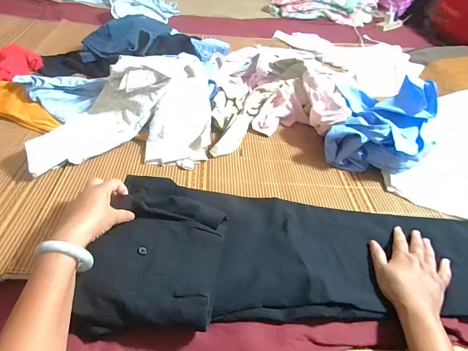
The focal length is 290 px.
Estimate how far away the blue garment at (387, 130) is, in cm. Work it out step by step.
Edge pixels: (323, 144), (427, 144)
True size ≈ 26.3 cm
Size in the image = 427 − 323 = 104 px
Depth = focal length × true size ÷ size in the image = 290 × 26.3 ÷ 104 = 73.3 cm
